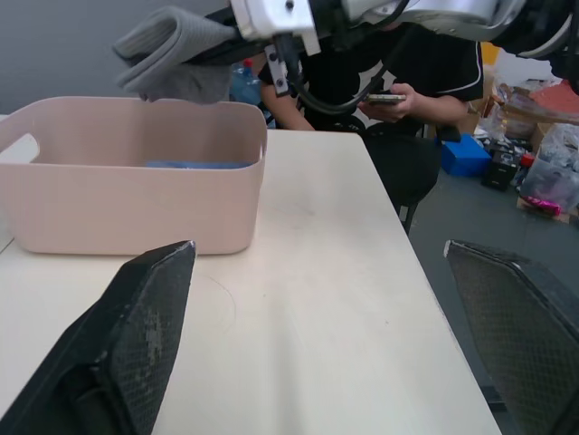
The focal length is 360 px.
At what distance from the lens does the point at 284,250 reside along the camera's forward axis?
1.120 ft

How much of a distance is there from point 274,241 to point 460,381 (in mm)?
193

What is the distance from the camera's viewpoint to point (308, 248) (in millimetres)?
345

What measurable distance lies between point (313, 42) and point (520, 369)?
22.4 cm

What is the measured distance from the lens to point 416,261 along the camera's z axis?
0.343 metres

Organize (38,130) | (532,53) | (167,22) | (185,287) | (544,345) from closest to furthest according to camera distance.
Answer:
(544,345) → (185,287) → (167,22) → (532,53) → (38,130)

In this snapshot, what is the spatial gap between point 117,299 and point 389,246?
32.3 centimetres

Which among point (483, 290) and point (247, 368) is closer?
point (483, 290)

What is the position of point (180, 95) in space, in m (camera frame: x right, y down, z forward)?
(-0.084, -0.092, 0.274)

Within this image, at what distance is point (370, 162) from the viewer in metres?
0.518

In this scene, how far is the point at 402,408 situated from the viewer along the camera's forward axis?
0.727 ft

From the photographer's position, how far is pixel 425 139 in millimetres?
938

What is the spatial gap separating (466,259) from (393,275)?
244 millimetres

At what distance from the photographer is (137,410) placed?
61 mm

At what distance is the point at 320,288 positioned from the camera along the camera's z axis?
304mm

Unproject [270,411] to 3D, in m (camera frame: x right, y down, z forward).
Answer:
(-0.011, 0.119, 0.216)

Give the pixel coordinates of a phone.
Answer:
(387, 99)

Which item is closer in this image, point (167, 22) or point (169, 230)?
point (167, 22)
